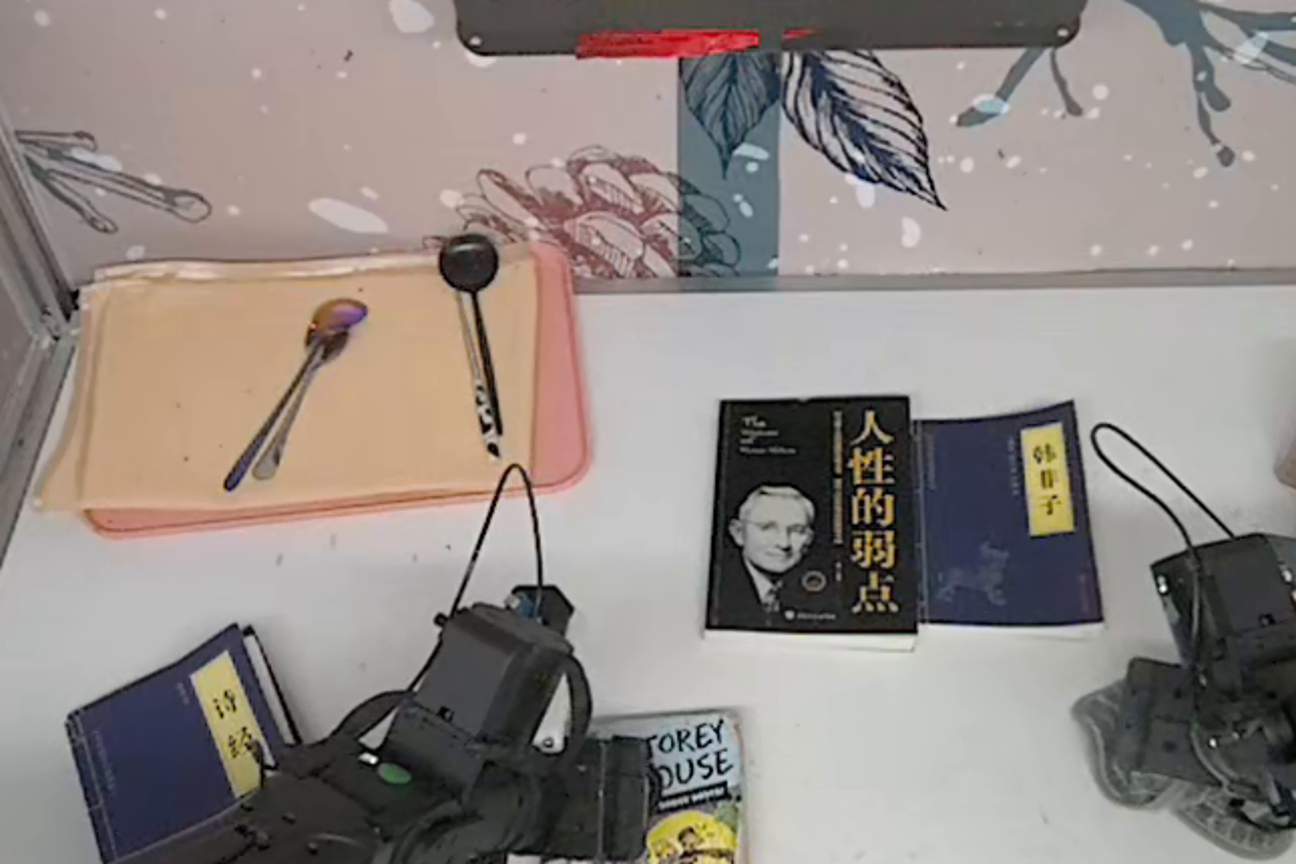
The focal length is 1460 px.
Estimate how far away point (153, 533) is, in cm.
107.5
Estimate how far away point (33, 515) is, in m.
1.090
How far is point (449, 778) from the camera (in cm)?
69.4
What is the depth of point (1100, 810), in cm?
93.3
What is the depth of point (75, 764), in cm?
93.0
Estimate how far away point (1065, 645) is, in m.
1.011
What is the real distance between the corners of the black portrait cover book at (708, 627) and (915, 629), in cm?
14.3
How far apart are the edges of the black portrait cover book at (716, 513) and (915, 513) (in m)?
0.144
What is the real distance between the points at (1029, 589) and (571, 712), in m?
0.428
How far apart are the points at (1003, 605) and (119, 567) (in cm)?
63.7
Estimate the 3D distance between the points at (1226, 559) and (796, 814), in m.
0.328
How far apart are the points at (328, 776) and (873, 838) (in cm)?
39.7
